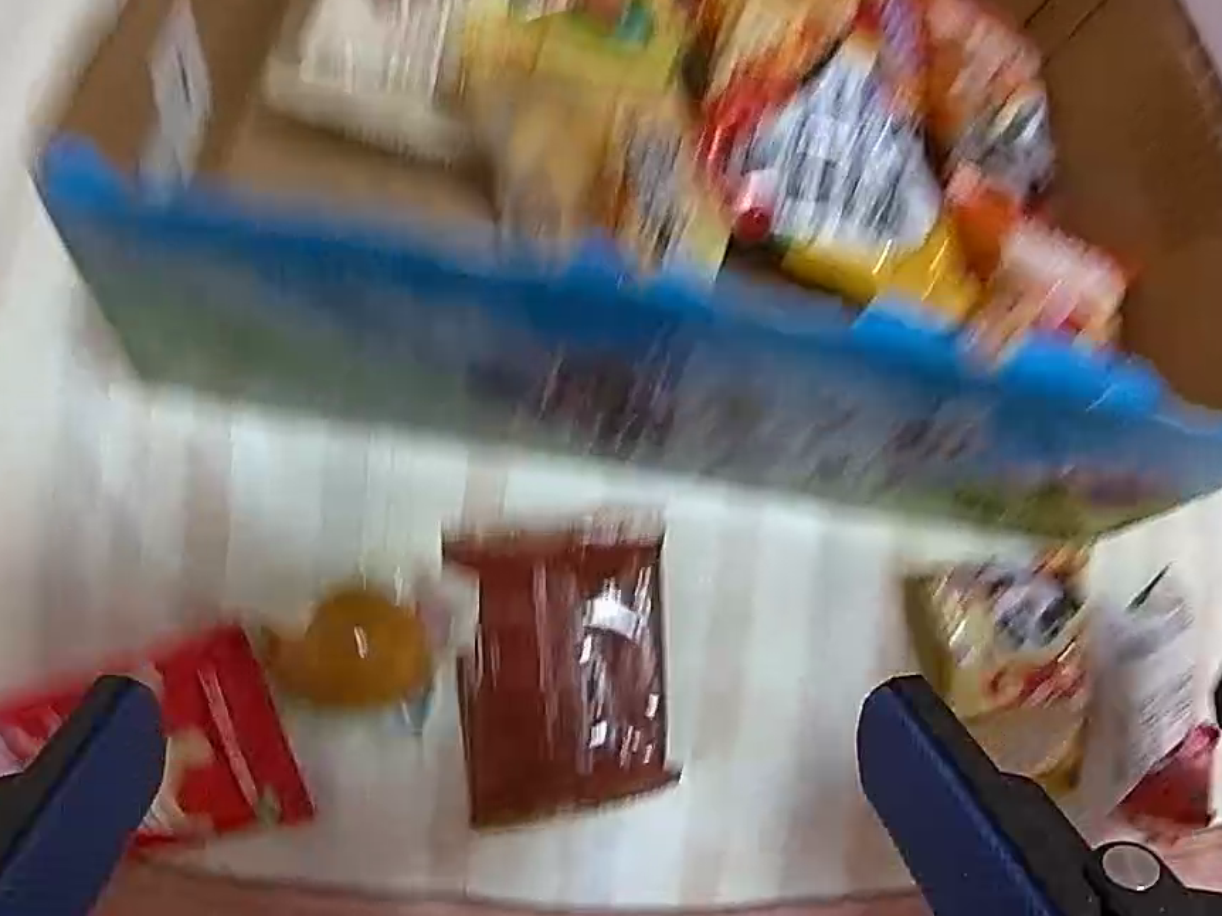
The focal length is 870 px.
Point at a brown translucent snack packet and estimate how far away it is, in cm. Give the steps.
Location: (560, 685)
Edges: (458, 681), (663, 664)
Apparent size = √((663 - 458)² + (681 - 664)²) = 206 px
Actual size ≈ 6.0 cm
Depth = focal length · actual size / apparent size = 870 · 6.0 / 206 = 25.3 cm
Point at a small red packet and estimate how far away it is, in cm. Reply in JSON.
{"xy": [230, 769], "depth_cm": 22.0}
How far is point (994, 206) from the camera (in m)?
0.258
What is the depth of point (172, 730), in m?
0.220
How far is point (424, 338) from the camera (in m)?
0.181
